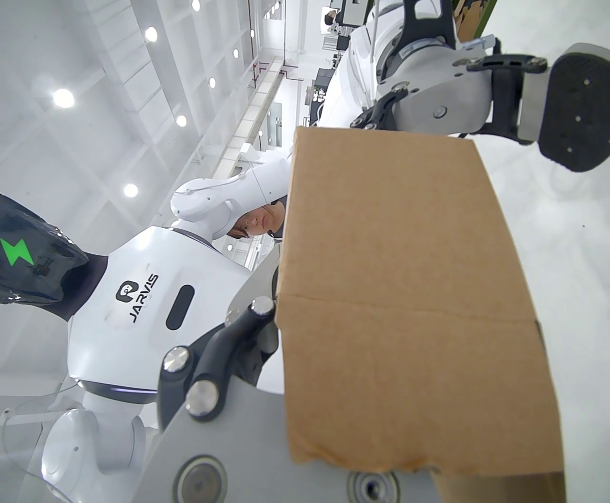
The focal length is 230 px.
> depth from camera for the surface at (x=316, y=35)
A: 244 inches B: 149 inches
A
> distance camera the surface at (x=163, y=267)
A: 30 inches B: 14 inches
B
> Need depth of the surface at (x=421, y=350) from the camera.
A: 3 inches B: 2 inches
B
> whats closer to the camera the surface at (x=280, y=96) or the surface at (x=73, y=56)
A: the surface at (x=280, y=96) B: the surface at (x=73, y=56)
B
